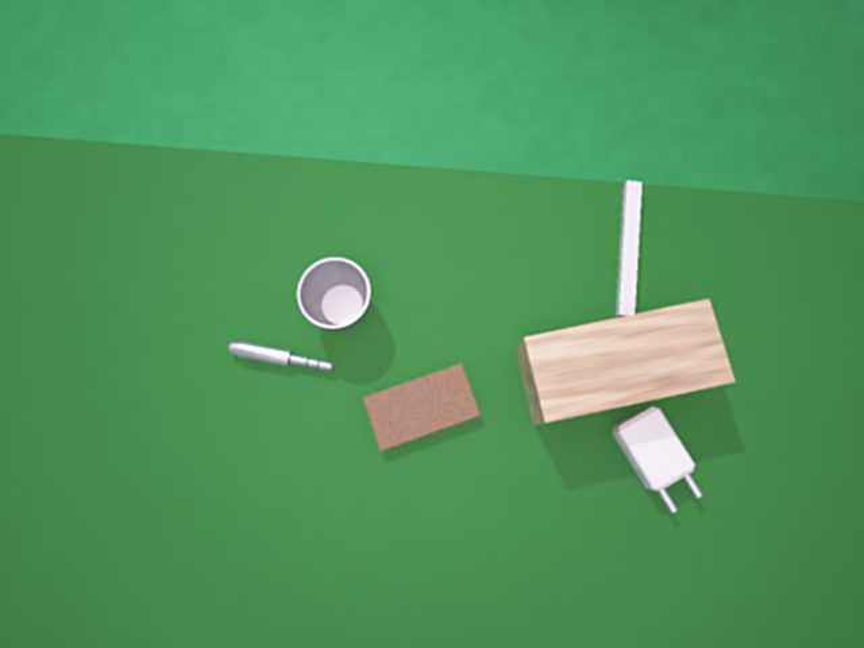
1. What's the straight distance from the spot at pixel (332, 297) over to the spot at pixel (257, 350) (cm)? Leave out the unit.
6.3
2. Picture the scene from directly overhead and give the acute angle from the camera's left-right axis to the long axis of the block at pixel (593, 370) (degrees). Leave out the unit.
12
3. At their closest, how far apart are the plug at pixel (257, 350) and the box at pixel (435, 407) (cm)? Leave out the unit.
2.9
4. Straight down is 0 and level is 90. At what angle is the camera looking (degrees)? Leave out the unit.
12
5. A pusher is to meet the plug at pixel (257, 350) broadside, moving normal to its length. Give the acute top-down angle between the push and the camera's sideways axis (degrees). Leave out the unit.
75
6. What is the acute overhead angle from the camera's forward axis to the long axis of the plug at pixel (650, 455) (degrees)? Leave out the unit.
25
